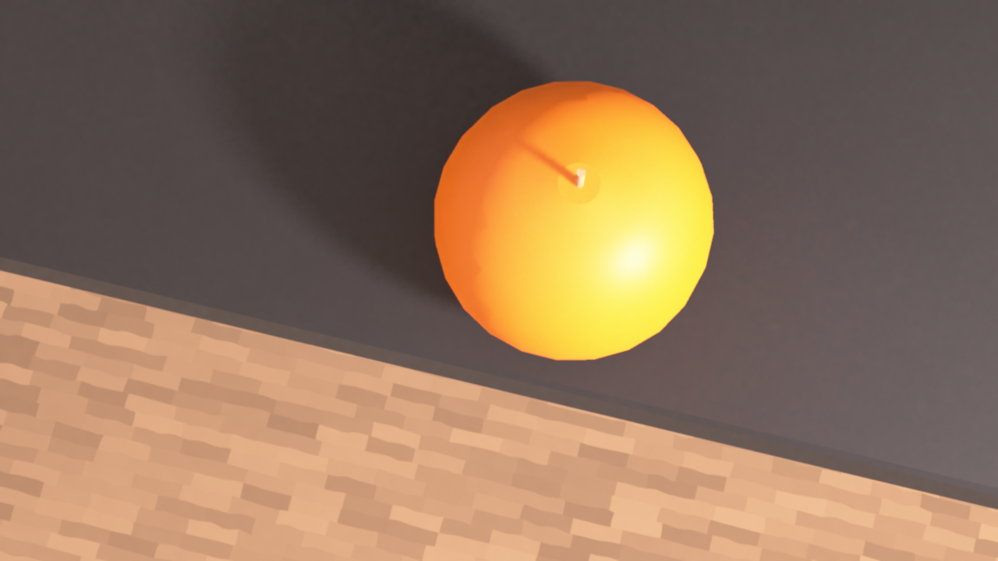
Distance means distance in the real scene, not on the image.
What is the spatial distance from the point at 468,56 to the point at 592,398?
0.402ft

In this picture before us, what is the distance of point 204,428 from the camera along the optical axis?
147.0cm

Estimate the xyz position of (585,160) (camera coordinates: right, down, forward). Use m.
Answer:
(0.024, -0.034, 0.456)

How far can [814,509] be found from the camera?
1454 mm

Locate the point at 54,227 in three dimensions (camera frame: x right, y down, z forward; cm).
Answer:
(-14.5, -1.7, 53.1)

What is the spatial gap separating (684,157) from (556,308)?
0.059m

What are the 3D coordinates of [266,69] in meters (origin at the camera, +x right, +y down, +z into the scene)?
(-0.078, -0.071, 0.544)

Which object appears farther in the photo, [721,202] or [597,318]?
[721,202]

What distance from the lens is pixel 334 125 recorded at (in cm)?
54.0

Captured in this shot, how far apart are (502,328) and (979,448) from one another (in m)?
0.161

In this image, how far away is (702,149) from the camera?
1.765 ft

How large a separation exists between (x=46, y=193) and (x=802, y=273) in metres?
0.249

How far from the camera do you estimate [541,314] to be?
462 mm

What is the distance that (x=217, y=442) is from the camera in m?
1.468

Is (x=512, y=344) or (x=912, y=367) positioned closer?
(x=512, y=344)

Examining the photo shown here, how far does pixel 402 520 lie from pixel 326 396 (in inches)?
5.20

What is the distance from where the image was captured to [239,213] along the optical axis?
53.3 centimetres

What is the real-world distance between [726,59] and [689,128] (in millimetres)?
27

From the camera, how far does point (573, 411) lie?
58.05 inches

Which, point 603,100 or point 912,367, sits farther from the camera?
point 912,367

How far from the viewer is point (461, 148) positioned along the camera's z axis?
478 millimetres
